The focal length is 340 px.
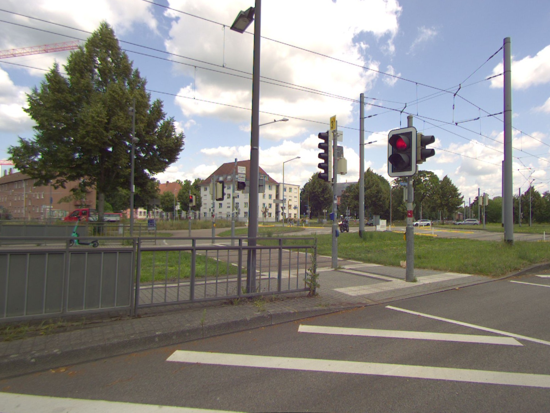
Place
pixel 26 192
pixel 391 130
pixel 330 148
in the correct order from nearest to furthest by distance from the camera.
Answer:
pixel 391 130 → pixel 330 148 → pixel 26 192

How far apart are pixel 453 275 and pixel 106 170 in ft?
88.2

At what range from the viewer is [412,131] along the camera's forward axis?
6.90 meters

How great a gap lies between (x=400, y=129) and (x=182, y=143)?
73.0 ft

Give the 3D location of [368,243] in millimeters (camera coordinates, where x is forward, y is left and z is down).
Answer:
(15285, -4308, 1624)

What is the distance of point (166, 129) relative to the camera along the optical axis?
27.2m

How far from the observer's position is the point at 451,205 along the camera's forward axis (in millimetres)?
76772

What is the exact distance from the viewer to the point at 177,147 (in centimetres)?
2659

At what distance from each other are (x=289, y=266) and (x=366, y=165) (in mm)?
69120

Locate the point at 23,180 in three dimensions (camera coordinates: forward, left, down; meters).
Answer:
(79.06, 56.20, -5.46)

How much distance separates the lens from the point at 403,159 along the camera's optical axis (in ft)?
22.9

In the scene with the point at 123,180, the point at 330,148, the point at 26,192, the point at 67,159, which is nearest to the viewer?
the point at 330,148

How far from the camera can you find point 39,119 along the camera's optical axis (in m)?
22.5

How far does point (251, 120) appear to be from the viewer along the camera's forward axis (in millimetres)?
5293

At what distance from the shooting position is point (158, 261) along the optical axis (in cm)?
986

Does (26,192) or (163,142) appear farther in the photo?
(26,192)

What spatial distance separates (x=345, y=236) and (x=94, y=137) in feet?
55.1

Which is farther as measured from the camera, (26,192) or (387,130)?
(26,192)

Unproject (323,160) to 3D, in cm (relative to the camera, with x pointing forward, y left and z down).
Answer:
(924, -136, -120)

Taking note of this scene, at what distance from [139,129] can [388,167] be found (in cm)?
2163

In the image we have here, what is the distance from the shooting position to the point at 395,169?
7165mm

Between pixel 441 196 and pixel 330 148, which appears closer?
pixel 330 148

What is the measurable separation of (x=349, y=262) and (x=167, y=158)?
21057 millimetres
